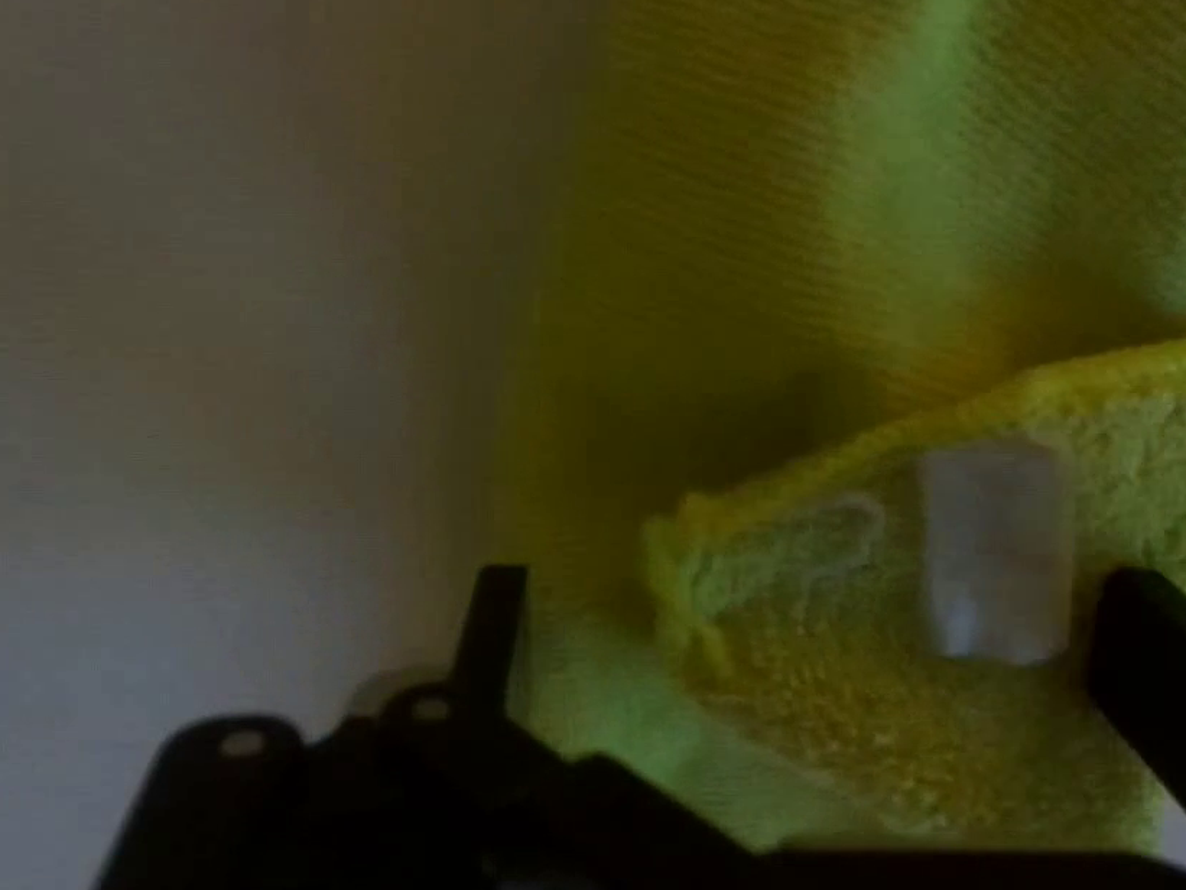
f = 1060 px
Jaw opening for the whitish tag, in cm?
2.0 cm
